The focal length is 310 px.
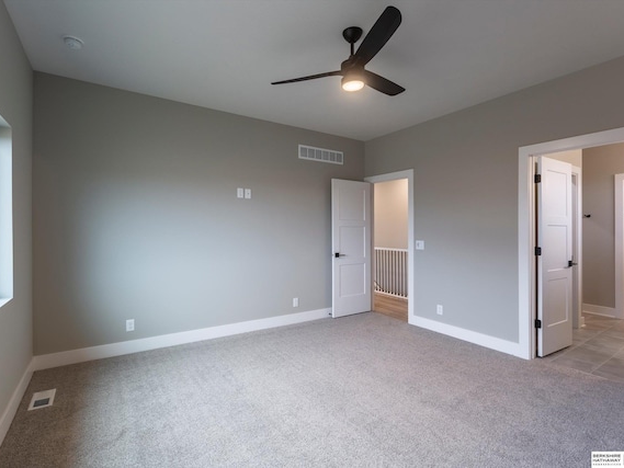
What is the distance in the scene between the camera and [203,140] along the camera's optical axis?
3.76m

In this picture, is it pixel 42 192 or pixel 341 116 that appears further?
pixel 341 116

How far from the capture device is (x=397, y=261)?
647 cm

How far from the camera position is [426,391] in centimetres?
259

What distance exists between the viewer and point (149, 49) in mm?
2551

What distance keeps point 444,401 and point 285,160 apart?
340 centimetres

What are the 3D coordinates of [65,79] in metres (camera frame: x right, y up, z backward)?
(-2.44, 1.53, -3.00)

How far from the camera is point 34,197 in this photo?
113 inches

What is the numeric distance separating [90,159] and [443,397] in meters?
3.96

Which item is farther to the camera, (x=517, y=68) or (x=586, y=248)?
(x=586, y=248)

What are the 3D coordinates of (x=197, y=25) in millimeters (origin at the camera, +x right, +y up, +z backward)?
(-842, 1533, -2264)

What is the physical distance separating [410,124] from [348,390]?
3.58 metres

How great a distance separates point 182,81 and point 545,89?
11.9ft

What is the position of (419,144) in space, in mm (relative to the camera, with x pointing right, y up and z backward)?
(1504, 1266, -4419)

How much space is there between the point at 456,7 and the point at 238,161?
2.78 metres

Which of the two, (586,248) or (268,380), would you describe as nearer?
(268,380)

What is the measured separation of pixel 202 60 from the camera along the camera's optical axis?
2733 mm

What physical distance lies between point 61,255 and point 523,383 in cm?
445

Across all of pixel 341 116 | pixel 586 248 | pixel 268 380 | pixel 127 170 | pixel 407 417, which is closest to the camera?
pixel 407 417

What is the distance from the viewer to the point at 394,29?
1851 mm

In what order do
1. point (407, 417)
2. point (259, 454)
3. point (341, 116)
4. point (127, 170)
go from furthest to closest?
point (341, 116) > point (127, 170) > point (407, 417) > point (259, 454)

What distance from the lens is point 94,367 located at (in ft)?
9.68

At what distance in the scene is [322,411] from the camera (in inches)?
90.0
